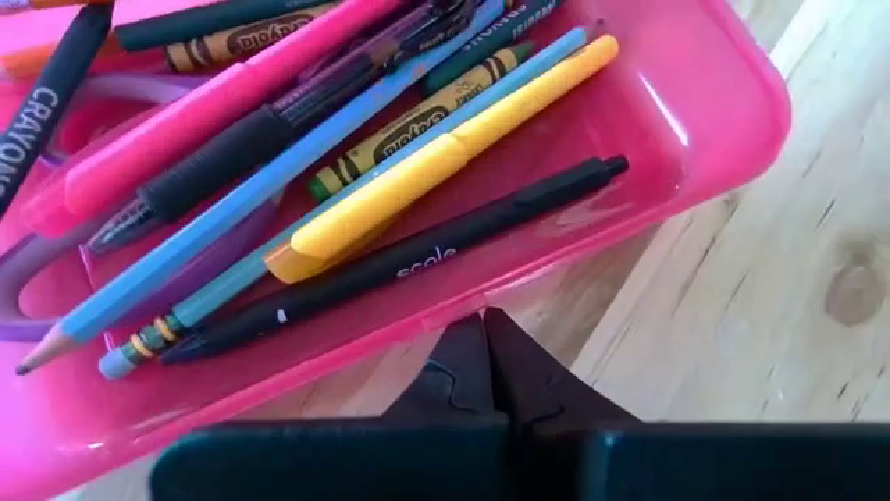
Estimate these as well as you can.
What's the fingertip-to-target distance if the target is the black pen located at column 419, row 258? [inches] ~1.1 inches.
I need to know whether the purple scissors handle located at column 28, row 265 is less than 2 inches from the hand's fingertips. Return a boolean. False
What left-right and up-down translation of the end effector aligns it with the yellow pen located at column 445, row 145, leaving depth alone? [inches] Left 0.4 inches, up 1.6 inches.
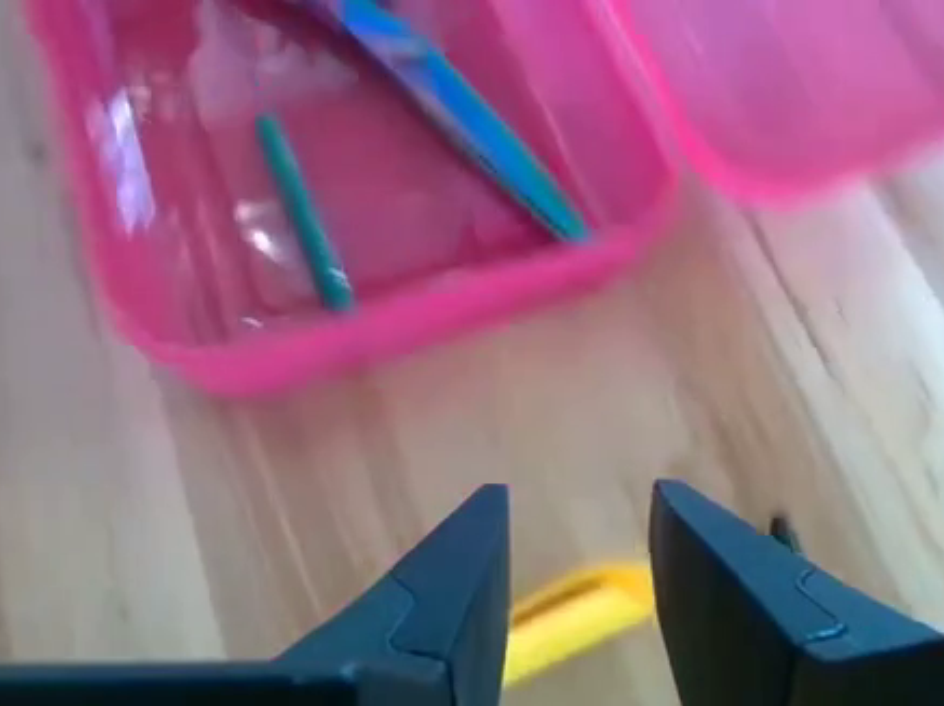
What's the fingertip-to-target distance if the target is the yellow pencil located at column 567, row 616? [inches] ~2.6 inches.
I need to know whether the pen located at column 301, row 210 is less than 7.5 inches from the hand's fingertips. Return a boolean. True
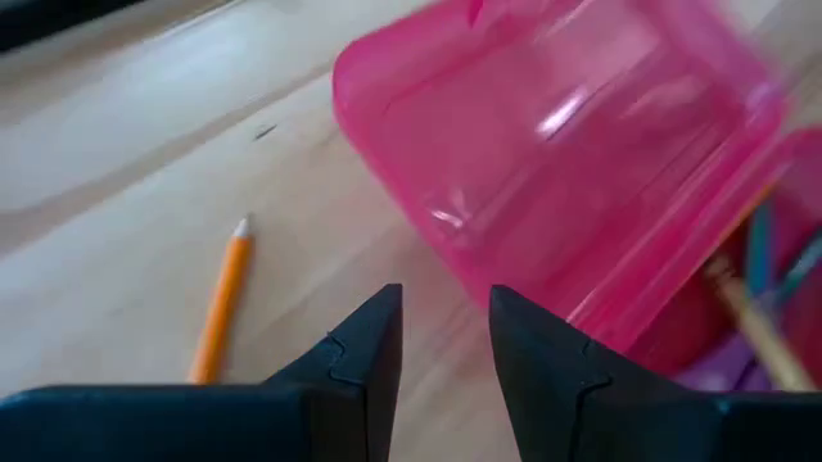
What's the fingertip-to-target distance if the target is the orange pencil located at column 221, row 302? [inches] ~3.9 inches.
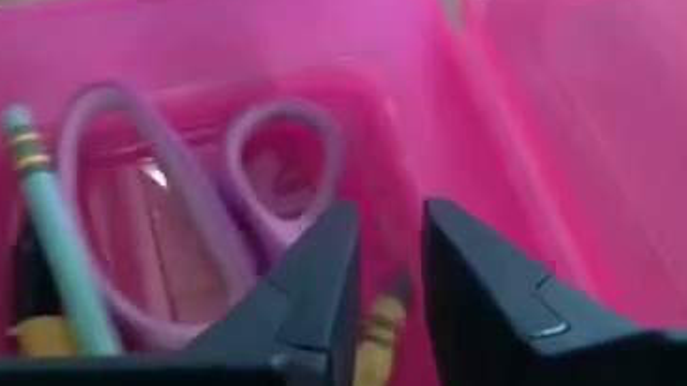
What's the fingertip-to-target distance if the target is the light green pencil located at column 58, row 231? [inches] ~2.9 inches.
